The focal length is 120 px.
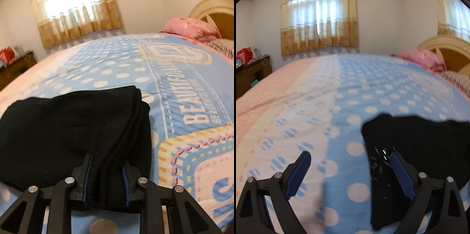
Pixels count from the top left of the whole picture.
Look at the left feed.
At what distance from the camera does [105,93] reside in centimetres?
14.4

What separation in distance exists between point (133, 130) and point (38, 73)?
26.63 inches

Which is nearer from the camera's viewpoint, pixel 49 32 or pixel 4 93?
pixel 4 93

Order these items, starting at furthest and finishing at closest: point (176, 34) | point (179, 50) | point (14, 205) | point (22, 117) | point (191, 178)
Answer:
point (176, 34) → point (179, 50) → point (22, 117) → point (191, 178) → point (14, 205)

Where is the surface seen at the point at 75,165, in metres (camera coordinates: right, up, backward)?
(-0.041, -0.048, -0.110)

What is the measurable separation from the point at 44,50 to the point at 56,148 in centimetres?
268.6

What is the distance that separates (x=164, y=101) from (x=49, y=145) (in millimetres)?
181

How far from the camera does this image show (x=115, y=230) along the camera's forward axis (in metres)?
0.09

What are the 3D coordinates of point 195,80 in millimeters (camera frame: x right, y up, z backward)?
(184, 88, -234)

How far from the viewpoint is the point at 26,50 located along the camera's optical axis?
71.79 inches

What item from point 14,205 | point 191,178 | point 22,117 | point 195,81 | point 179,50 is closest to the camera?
point 14,205

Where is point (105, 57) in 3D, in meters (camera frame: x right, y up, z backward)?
(-0.040, 0.230, -0.435)

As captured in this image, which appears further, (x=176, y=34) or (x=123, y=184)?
(x=176, y=34)

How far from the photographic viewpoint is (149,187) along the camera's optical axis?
0.07 meters

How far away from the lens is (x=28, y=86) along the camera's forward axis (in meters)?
0.42

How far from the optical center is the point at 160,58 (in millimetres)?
358

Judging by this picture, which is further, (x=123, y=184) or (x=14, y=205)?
(x=123, y=184)

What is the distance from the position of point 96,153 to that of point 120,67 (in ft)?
0.95

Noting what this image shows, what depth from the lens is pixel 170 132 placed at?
152 mm

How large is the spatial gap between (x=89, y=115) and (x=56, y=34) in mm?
2446

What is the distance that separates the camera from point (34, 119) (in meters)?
0.15

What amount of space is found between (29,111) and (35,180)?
0.372 ft

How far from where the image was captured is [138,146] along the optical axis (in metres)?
0.12
